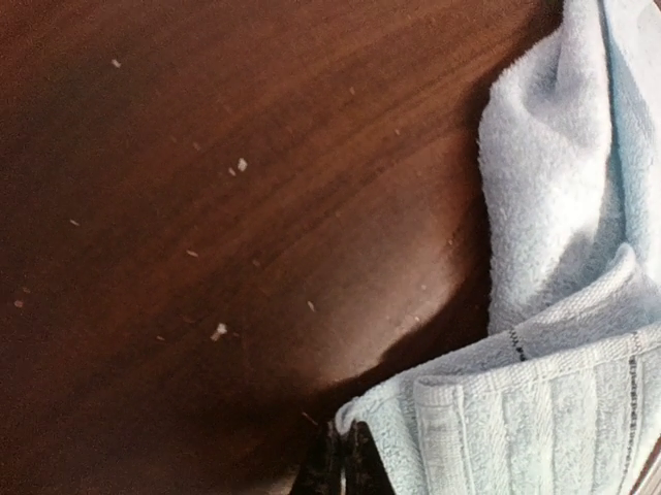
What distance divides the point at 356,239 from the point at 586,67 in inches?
4.68

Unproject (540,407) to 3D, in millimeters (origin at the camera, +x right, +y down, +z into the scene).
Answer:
(63, 47, 89)

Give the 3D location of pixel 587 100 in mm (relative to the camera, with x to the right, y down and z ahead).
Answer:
(93, -59, 98)

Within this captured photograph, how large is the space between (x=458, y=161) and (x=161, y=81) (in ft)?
0.331

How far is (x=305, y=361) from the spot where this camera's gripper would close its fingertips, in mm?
26

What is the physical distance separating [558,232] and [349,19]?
0.102 m

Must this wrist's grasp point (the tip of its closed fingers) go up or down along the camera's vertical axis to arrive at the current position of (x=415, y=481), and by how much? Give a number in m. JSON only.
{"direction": "down", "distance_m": 0.019}

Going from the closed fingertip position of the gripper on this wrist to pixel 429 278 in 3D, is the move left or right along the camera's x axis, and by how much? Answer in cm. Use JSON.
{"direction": "right", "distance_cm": 2.8}

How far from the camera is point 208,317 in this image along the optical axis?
0.092 metres

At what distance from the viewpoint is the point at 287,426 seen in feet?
0.318

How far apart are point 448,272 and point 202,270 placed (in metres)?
0.076

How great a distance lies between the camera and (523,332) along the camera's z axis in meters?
0.096

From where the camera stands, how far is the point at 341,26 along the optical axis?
102 millimetres

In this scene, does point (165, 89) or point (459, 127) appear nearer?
point (165, 89)

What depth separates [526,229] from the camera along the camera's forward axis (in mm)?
98

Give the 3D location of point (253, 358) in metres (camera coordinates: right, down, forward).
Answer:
(-0.025, 0.029, 0.095)

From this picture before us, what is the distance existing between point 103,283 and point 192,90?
6.4 cm

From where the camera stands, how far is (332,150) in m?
0.101

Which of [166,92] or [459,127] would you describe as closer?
[166,92]

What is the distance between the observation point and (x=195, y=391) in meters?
0.091

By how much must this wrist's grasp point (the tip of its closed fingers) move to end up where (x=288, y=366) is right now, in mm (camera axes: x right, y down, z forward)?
(-16, -21, 4)

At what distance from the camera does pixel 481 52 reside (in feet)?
0.380

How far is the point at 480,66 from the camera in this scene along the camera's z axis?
0.115 m

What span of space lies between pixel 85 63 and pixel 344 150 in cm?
9.5
